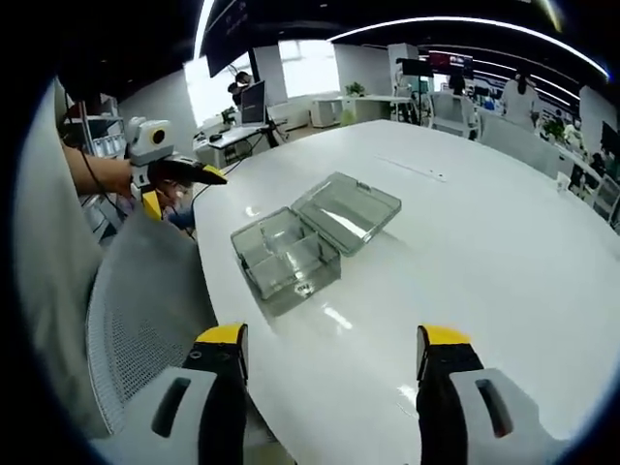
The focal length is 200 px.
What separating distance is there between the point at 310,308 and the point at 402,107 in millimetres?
4543

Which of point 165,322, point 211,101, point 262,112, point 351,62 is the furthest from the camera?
point 351,62

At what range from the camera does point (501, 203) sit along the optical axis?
0.366 metres

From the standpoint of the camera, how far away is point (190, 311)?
25.8 centimetres

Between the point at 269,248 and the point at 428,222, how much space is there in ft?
0.976

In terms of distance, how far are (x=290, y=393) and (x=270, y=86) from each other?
5005 millimetres

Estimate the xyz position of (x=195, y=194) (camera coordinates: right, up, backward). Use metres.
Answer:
(-0.487, 0.154, -0.635)

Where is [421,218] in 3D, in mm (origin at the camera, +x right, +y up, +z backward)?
(185, 33, -364)

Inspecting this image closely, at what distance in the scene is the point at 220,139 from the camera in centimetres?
96.0

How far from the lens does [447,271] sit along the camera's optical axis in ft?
0.866

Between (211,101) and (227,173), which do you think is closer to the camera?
(227,173)

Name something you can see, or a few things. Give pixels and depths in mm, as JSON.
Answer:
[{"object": "tray", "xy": [283, 257], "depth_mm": 273}]

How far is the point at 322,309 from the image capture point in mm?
253

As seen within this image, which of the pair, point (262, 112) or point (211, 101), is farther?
point (211, 101)

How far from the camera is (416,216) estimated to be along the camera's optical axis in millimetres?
371

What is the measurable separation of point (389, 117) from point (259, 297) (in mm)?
4643

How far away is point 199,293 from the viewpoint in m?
0.305

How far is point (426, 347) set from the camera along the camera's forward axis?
0.262 ft
